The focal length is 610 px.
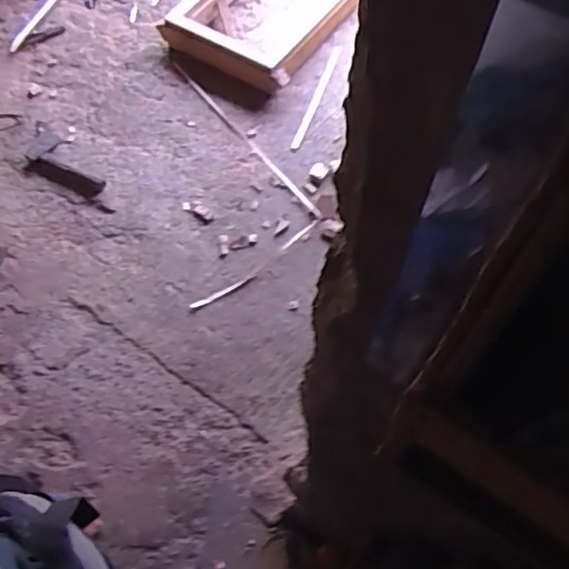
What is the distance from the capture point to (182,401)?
4.940ft

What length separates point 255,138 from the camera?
1.956 m

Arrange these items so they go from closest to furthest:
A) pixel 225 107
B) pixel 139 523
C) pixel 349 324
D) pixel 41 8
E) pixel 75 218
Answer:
pixel 349 324
pixel 139 523
pixel 75 218
pixel 225 107
pixel 41 8

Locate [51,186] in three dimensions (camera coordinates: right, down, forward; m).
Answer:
(-0.688, -0.288, 1.809)

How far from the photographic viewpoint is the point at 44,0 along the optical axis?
221.9 cm

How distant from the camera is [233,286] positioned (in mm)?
1665

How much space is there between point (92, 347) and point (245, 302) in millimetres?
413

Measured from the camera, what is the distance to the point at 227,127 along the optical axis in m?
1.969

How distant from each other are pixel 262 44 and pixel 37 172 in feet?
2.907

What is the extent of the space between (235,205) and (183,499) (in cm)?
84.6

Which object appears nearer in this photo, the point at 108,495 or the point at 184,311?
the point at 108,495

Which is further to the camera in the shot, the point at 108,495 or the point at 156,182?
the point at 156,182

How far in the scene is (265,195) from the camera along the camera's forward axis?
1.835 m

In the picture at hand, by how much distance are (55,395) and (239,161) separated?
34.63 inches

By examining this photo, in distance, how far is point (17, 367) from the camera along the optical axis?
153.6 cm

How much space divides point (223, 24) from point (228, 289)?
3.545 feet

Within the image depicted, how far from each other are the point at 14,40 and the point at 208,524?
5.744 feet

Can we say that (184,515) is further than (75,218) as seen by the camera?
No

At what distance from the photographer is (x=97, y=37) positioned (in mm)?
2178

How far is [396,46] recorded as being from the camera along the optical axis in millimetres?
289

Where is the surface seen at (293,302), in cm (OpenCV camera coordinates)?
(2.5, 4.8, 165.3)

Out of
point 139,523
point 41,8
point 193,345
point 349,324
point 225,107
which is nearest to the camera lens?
point 349,324

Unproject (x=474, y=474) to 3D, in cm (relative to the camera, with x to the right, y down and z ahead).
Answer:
(6.3, 6.3, 20.5)
